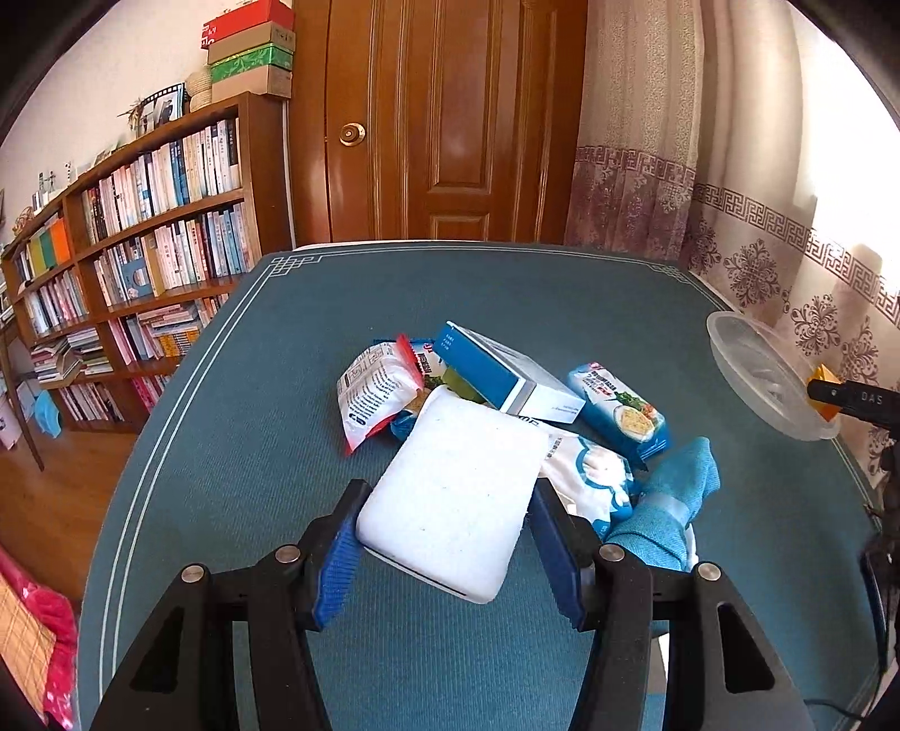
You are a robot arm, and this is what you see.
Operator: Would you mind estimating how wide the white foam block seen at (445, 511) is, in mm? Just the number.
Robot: 43
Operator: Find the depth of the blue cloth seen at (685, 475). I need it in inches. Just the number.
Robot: 6.5
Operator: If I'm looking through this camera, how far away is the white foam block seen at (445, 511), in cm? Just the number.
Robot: 9.5
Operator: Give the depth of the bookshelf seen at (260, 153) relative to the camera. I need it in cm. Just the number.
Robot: 60.2
